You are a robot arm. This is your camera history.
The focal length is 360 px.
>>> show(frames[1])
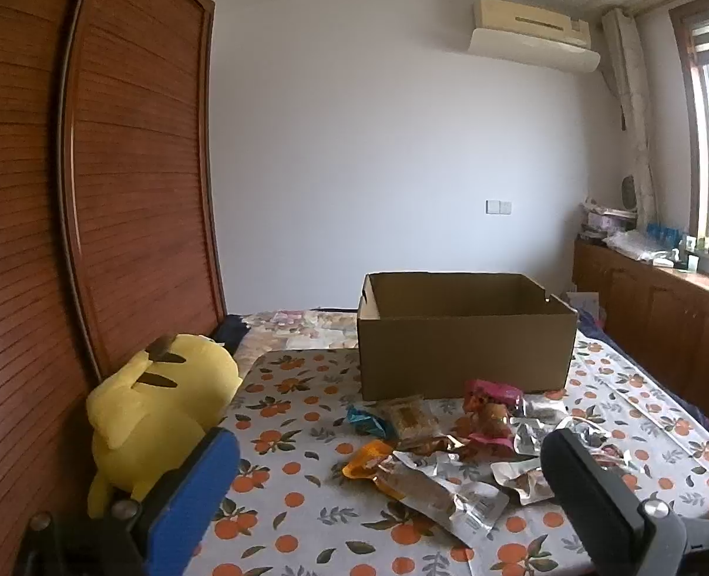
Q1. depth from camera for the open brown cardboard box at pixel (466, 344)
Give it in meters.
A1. 0.451

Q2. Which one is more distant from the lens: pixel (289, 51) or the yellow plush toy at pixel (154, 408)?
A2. pixel (289, 51)

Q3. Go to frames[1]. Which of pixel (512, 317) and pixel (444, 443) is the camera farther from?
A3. pixel (512, 317)

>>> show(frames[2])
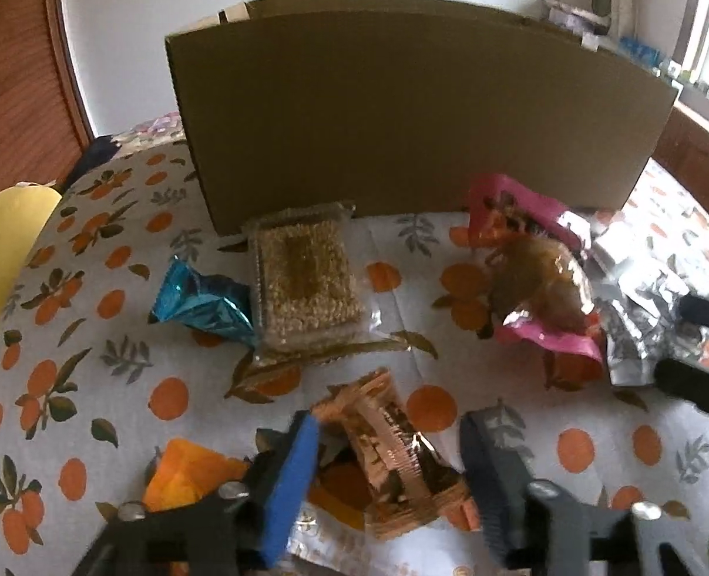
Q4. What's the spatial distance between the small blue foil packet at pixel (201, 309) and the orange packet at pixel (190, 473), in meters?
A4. 0.070

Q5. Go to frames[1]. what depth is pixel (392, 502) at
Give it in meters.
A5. 0.306

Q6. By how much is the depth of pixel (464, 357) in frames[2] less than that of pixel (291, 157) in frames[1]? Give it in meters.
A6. 2.005

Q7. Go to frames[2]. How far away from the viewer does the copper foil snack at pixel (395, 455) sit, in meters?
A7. 0.103

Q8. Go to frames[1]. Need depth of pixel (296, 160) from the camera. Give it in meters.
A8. 2.163

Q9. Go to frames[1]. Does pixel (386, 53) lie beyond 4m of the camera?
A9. No.

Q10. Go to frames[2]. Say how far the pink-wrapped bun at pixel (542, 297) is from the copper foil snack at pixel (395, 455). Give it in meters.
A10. 0.093

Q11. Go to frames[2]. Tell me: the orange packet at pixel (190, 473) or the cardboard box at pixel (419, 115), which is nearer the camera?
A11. orange packet

